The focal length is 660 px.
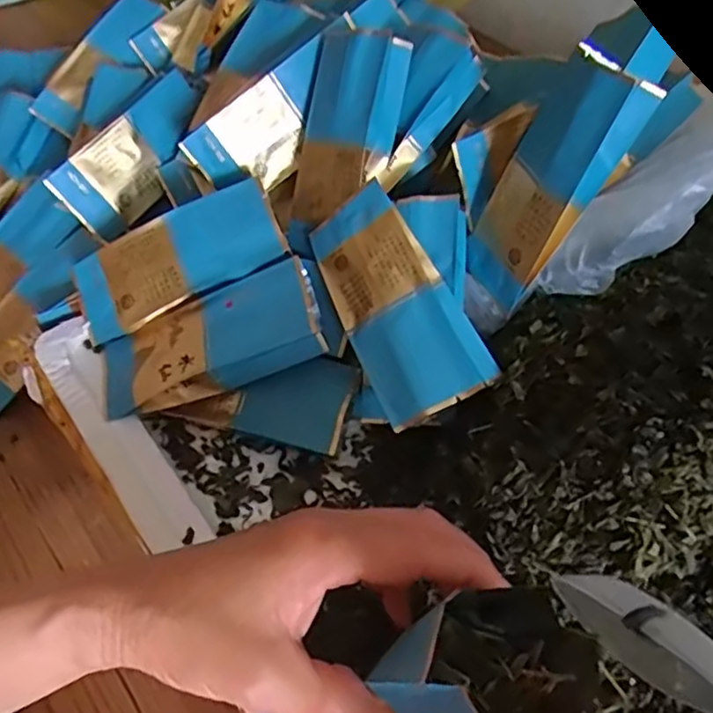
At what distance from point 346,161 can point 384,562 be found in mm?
228

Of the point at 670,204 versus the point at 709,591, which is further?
the point at 670,204

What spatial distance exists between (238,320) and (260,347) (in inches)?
1.08

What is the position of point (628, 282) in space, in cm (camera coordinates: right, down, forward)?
(15.3, -4.1, 37.0)

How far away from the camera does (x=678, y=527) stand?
0.265 metres

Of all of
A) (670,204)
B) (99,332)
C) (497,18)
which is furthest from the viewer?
(497,18)

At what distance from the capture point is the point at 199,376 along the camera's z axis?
0.349 metres

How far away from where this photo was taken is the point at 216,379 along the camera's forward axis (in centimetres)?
35.4

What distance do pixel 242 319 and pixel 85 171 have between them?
157mm

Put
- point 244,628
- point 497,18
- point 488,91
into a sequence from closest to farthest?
point 244,628, point 488,91, point 497,18

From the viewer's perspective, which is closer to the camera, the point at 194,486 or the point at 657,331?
the point at 657,331

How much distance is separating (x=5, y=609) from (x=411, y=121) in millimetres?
310

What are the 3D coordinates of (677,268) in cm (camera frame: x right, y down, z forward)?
(18.8, -5.1, 38.7)

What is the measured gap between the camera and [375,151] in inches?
14.63

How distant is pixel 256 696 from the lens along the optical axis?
0.218m

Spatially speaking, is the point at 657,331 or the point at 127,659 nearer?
the point at 127,659

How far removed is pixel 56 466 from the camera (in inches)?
15.23

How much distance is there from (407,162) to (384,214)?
0.053 meters

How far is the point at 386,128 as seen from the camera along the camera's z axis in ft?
1.218

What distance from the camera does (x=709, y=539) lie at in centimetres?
26.8

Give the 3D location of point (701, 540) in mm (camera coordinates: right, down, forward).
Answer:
(140, 74, 268)

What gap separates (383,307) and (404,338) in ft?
0.071

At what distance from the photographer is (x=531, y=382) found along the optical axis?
0.337 metres
